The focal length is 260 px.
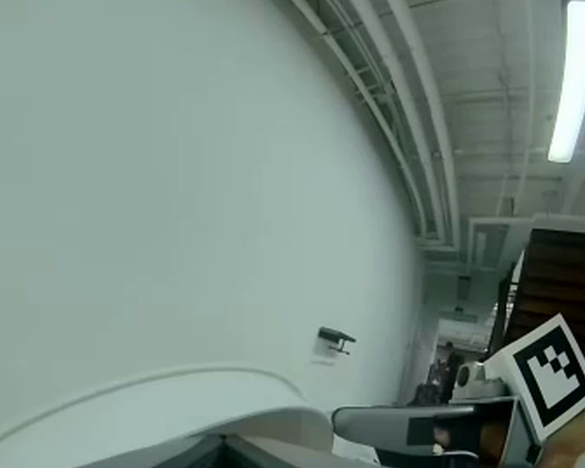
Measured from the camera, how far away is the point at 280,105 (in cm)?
108.9

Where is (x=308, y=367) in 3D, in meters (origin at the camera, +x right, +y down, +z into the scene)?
(0.099, 0.624, 1.176)

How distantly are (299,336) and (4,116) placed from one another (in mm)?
1205

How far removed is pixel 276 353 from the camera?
38.34 inches

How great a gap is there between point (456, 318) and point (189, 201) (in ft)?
15.392

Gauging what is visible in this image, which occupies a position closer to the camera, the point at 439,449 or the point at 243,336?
the point at 439,449

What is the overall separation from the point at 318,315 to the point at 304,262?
0.948 feet

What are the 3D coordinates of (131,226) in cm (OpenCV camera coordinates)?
(-36.2, -3.4, 54.5)

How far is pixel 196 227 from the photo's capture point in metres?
0.701

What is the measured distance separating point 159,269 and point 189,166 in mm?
297

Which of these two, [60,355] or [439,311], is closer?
[60,355]

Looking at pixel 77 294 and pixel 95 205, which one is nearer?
pixel 77 294

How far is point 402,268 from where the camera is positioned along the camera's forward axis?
2735mm

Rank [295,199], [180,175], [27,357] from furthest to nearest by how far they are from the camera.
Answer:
[295,199] > [180,175] > [27,357]

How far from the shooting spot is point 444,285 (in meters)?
4.076

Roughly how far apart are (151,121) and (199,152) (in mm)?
162

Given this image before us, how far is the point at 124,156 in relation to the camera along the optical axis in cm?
54.7

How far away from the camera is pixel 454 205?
2521 mm

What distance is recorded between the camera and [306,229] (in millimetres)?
1179

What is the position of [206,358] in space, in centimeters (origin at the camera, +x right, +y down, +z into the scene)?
(-24.1, 36.3, 68.8)

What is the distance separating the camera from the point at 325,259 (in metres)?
1.320

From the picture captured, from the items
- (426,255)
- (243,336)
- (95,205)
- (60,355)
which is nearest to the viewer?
(60,355)

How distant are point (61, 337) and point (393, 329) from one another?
2732 millimetres
